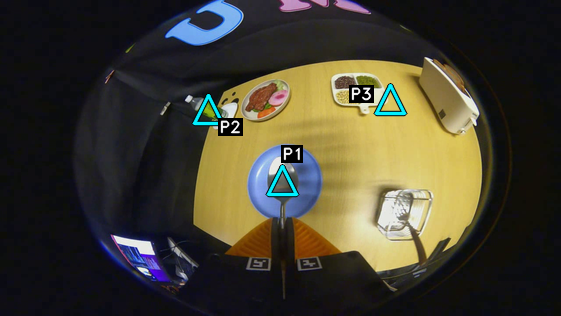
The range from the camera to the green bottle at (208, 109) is 18.4 inches.
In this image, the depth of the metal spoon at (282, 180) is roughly 5.9 inches.
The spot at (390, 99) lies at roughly 10.9 inches from the camera.
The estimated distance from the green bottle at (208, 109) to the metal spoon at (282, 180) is 20.1 inches.
